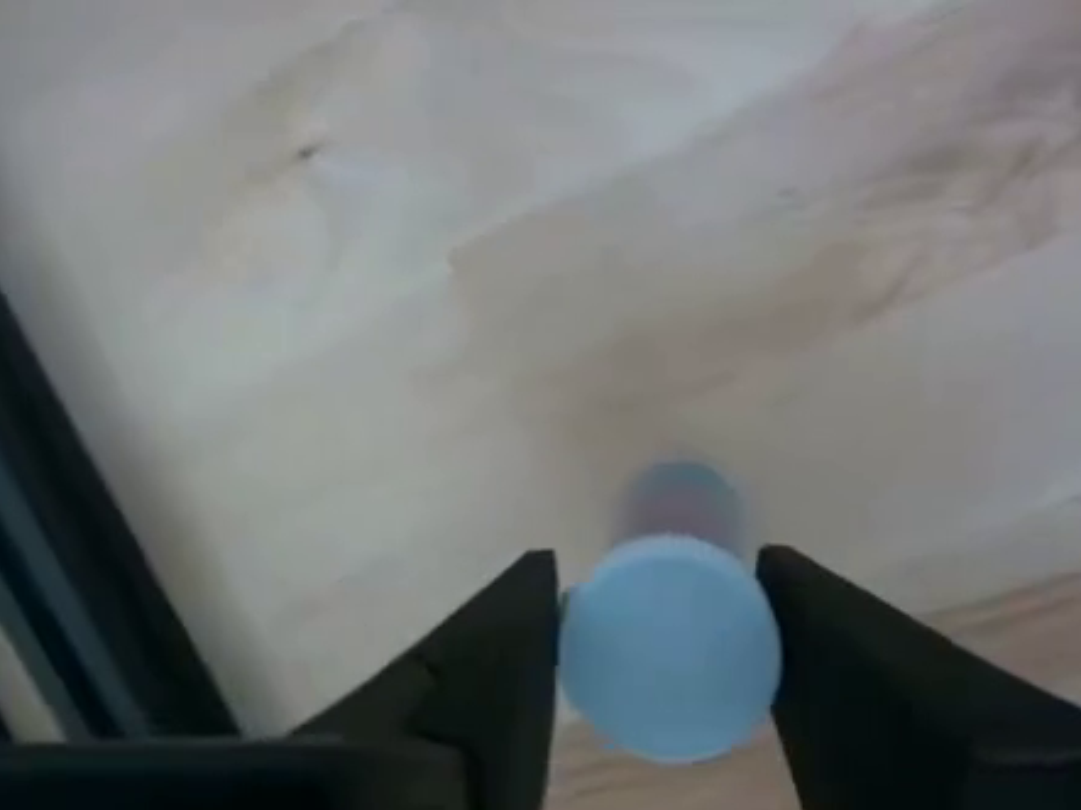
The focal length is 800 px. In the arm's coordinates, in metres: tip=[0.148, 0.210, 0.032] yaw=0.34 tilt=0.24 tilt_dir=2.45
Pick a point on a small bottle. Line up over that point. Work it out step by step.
Small bottle: at (668, 637)
Going straight down, the gripper lands at: (656, 586)
Error right in the image ≈ 0.002 m
Error up in the image ≈ 0.000 m
Image right, in the arm's axes = (cos(yaw), sin(yaw)) = (cos(0.34), sin(0.34)) = (0.943, 0.333)
Image up, in the arm's axes = (-sin(yaw), cos(yaw)) = (-0.333, 0.943)
Move = error right × image right + error up × image up = 0.002 × (0.943, 0.333) + 0.000 × (-0.333, 0.943) = (0.002, 0.001) m
Goal = tip + move = (0.148, 0.210) + (0.002, 0.001) = (0.150, 0.211) m
Length of the move = √(0.002² + 0.001²) = 0.002 m
Already lined up (within 0.02 m)? 0.002 < 0.02, so yes
